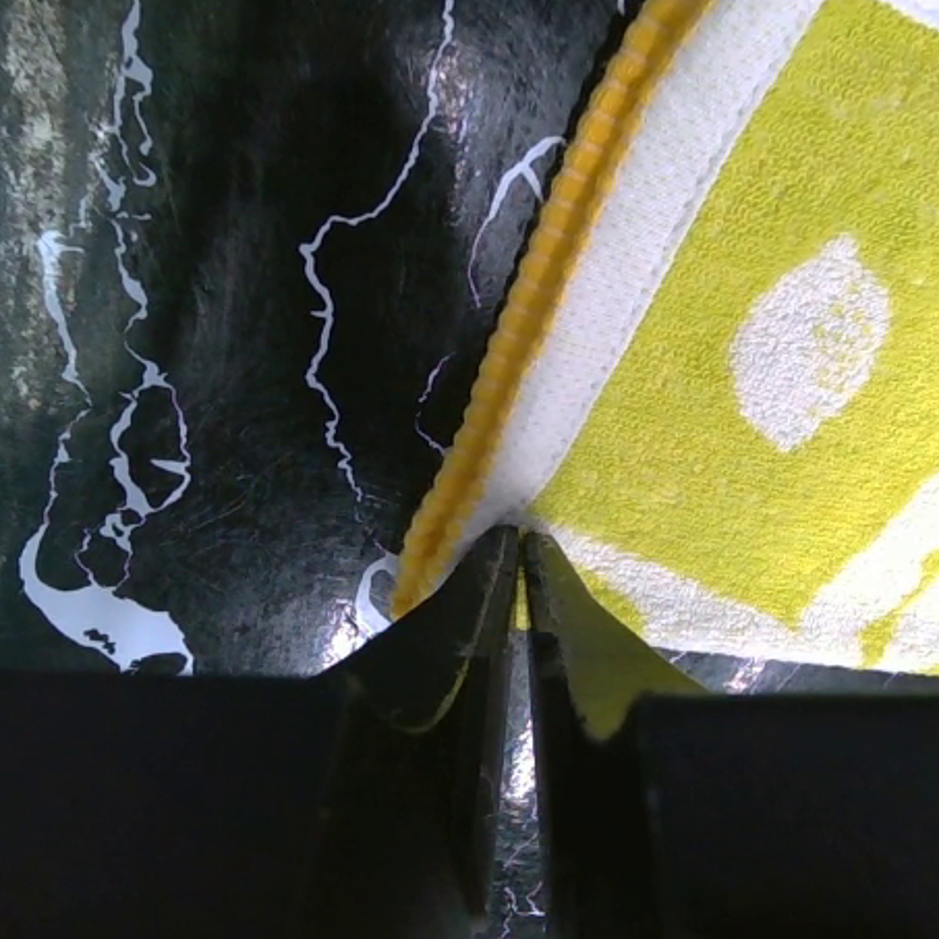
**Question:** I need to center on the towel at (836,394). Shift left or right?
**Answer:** Right

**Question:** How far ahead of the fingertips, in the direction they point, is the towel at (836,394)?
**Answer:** 22 mm

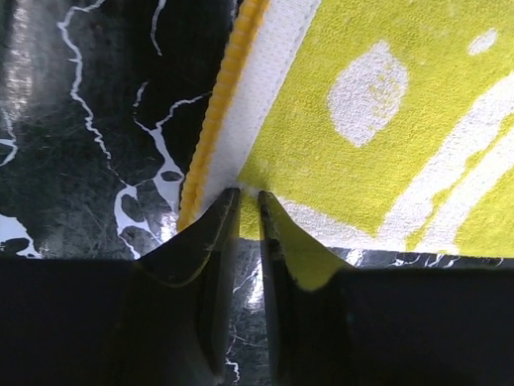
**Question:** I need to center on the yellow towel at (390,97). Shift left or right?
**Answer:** Right

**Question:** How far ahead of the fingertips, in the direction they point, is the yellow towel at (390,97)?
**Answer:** 21 mm

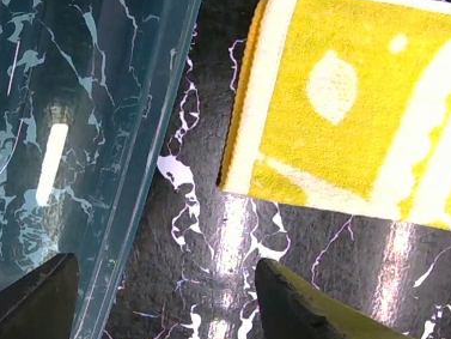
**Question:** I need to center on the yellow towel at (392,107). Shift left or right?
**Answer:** Right

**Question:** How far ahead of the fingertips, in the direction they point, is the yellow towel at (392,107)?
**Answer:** 137 mm

